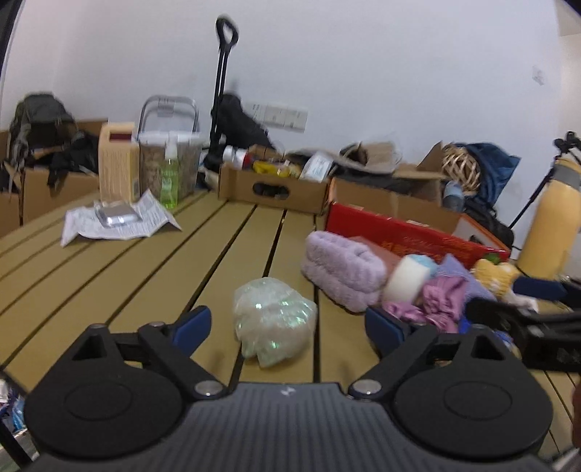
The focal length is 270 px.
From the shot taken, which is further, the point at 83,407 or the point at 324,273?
the point at 324,273

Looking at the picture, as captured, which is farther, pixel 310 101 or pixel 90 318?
pixel 310 101

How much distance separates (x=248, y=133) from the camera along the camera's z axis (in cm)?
83.5

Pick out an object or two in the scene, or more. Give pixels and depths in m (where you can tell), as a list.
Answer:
- slatted table [109, 276]: 0.244 m
- foil packet [116, 218]: 0.356 m
- yellow flask [552, 218]
- green bottle [169, 181]: 0.434 m

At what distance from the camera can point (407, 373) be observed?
66 millimetres

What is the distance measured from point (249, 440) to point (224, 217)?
0.43 metres

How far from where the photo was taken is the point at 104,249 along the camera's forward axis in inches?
11.25

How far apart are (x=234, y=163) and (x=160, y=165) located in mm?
136

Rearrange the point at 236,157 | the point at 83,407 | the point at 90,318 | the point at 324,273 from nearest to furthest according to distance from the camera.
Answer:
the point at 83,407 < the point at 90,318 < the point at 324,273 < the point at 236,157

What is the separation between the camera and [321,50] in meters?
0.89

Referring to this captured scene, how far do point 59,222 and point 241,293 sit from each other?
0.37 metres

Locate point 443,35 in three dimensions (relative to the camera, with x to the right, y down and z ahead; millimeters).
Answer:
(680, -912, 781)

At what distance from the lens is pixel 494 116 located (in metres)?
0.89

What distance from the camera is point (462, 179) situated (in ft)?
2.88

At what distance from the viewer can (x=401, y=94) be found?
3.047 ft

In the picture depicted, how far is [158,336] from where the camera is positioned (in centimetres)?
8.4

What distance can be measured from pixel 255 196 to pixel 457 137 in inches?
39.01

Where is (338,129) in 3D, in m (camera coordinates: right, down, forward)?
(0.200, -0.459, 1.020)
